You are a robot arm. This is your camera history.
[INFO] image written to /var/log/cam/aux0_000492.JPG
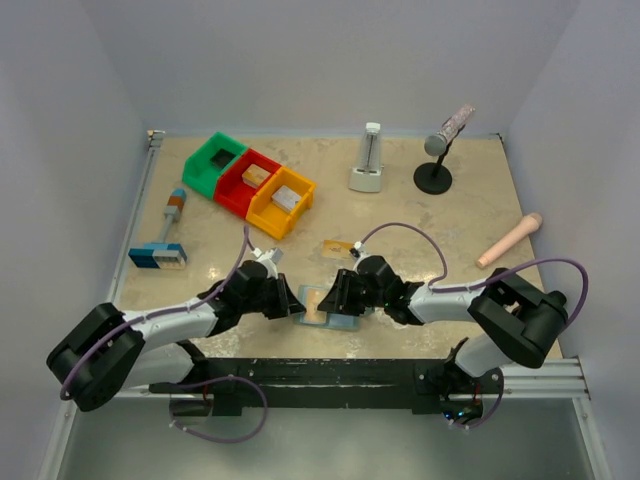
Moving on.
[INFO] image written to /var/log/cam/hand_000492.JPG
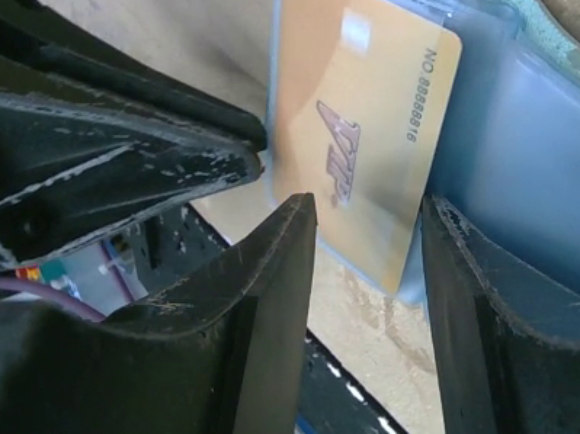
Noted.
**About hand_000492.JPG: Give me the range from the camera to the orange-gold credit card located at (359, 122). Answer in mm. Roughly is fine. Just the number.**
170

